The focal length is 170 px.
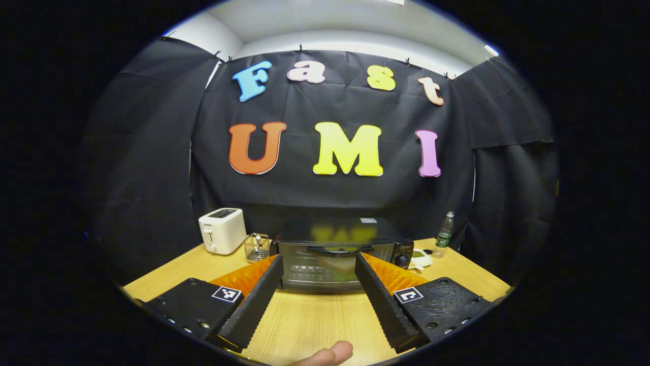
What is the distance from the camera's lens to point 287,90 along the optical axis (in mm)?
715

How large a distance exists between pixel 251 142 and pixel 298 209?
0.425 metres

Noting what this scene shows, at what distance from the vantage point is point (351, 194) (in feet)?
2.279

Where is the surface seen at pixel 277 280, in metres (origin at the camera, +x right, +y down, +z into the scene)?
(-0.039, 0.092, 0.113)

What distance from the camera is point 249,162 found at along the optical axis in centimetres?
68.7

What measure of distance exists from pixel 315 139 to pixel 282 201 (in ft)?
1.129

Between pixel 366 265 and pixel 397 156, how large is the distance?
2.306 feet

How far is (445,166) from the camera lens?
0.686 meters

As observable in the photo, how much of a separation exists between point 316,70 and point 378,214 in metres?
0.956

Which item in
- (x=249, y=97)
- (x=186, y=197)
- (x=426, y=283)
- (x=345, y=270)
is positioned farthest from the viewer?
(x=249, y=97)

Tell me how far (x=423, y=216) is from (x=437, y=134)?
0.506 m

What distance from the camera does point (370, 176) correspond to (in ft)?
2.276

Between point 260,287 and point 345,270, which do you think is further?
point 345,270

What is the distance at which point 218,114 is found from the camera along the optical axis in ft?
2.161

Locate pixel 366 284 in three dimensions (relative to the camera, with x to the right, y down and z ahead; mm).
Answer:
(34, 86, 100)

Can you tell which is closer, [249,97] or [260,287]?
[260,287]

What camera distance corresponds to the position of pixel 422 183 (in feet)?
2.270

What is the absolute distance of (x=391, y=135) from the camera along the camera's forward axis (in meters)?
0.722

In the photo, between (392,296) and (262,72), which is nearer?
(392,296)

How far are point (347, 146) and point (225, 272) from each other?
2.383 feet

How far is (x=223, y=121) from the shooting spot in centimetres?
67.7

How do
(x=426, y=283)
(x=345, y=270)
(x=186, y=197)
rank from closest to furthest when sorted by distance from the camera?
1. (x=426, y=283)
2. (x=345, y=270)
3. (x=186, y=197)

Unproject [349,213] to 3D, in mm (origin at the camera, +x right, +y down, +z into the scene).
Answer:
(115, 135, 697)
